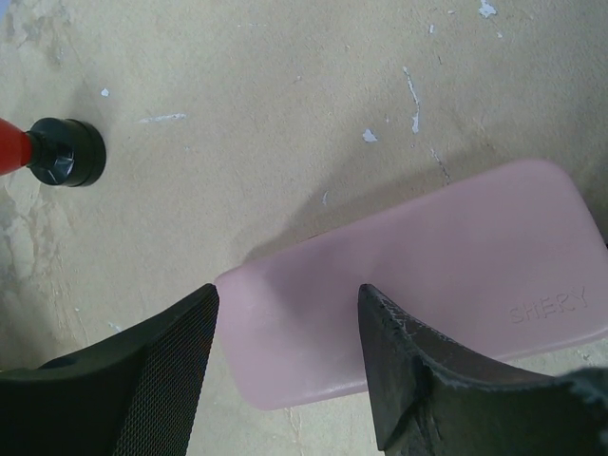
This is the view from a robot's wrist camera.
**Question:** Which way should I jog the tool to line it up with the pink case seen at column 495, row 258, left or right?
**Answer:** Right!

